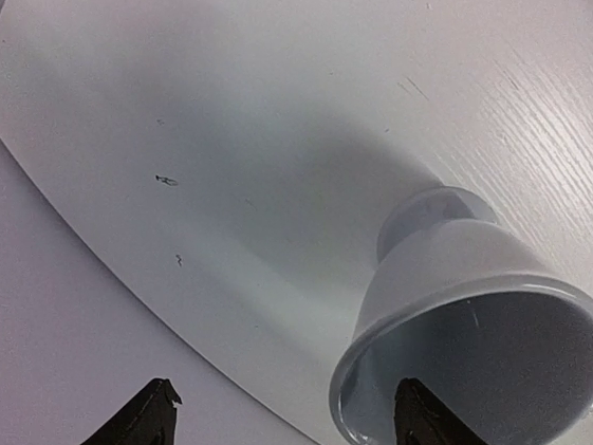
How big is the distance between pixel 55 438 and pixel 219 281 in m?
0.139

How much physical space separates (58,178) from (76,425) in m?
0.165

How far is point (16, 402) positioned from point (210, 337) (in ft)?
0.448

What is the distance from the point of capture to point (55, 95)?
0.191m

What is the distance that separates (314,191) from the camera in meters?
0.176

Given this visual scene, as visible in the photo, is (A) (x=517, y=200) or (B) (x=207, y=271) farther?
(B) (x=207, y=271)

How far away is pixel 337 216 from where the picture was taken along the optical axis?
17.9cm

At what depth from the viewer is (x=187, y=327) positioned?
0.237 m

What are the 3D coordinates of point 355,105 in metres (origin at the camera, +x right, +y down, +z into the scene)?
(0.027, -0.053, 0.156)

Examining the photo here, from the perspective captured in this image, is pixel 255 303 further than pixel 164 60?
Yes

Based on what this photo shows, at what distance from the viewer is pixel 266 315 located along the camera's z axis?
21.5 cm

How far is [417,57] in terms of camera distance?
5.53 inches

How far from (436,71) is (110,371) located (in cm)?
24.8

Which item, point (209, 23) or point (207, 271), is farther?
point (207, 271)

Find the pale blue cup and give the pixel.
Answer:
(478, 327)

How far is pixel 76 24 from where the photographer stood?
0.550ft

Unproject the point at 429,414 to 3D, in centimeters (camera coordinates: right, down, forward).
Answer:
(3.2, 4.5, 7.3)

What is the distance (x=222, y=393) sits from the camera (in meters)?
0.242
